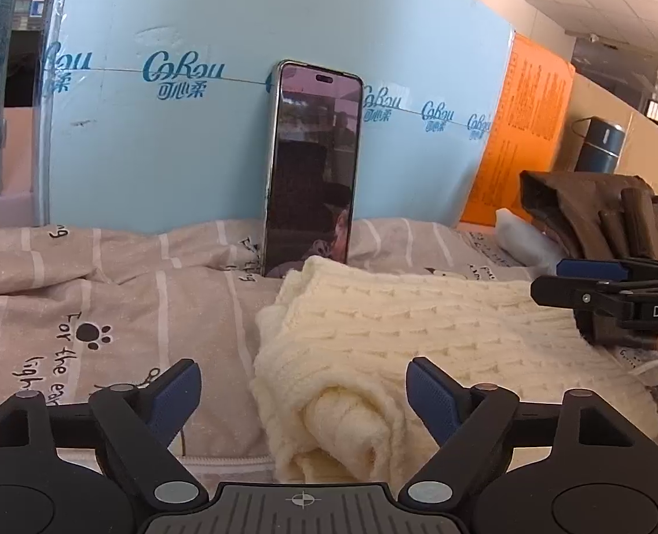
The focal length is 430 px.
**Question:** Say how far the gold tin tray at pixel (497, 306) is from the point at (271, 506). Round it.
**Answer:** gold tin tray not found

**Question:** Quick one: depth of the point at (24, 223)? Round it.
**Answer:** 31 cm

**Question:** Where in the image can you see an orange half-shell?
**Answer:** not in frame

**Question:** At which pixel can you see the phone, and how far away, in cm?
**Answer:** (312, 169), 30 cm

